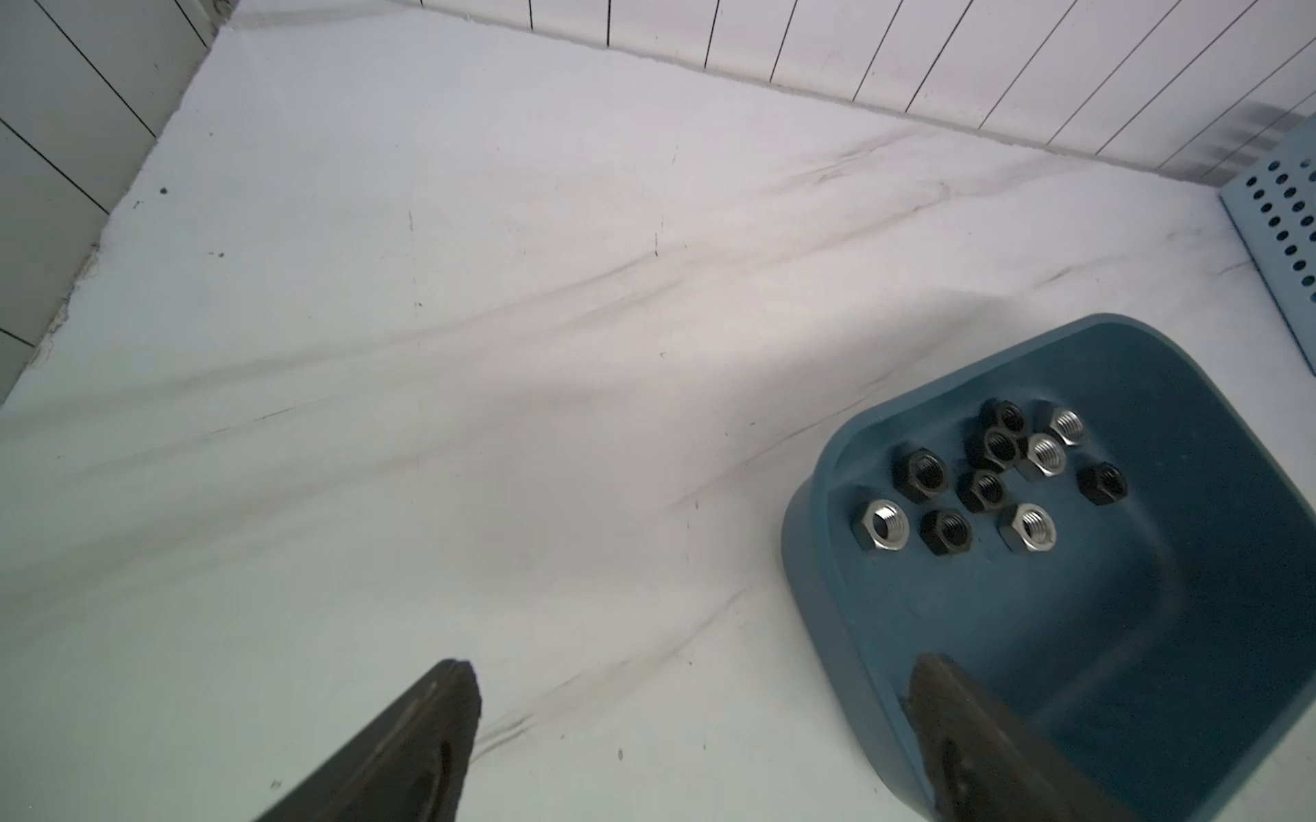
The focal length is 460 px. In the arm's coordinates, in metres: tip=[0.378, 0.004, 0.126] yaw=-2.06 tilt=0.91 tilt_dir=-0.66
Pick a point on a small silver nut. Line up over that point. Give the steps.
Small silver nut: at (1025, 523)
Where the gripper would land: (622, 655)
Gap right in the image: about 0.217 m
Gap up in the image: about 0.060 m
Image right, in the arm's axes = (cos(yaw), sin(yaw)) = (cos(-2.06), sin(-2.06)) = (-0.470, -0.883)
Image up, in the arm's axes = (-sin(yaw), cos(yaw)) = (0.883, -0.470)
Move = gap right * image right + gap up * image up = 0.217 * (-0.470, -0.883) + 0.060 * (0.883, -0.470) = (-0.049, -0.220) m
New position = tip + move = (0.378, 0.004) + (-0.049, -0.220) = (0.329, -0.216) m
Length of the move = sqrt((-0.049)^2 + (-0.220)^2) = 0.225 m
Lined up before the move (within 0.02 m)? 0.225 >= 0.02, so no
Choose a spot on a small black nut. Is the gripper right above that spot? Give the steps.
Small black nut: at (1103, 486)
Where the gripper would land: (622, 655)
Gap right in the image: about 0.271 m
Gap up in the image: about 0.081 m
Image right, in the arm's axes = (cos(yaw), sin(yaw)) = (cos(-2.06), sin(-2.06)) = (-0.470, -0.883)
Image up, in the arm's axes = (-sin(yaw), cos(yaw)) = (0.883, -0.470)
Move = gap right * image right + gap up * image up = 0.271 * (-0.470, -0.883) + 0.081 * (0.883, -0.470) = (-0.056, -0.277) m
New position = tip + move = (0.378, 0.004) + (-0.056, -0.277) = (0.322, -0.273) m
Length of the move = sqrt((-0.056)^2 + (-0.277)^2) = 0.283 m
Lined up (within 0.02 m)? 0.283 >= 0.02, so no
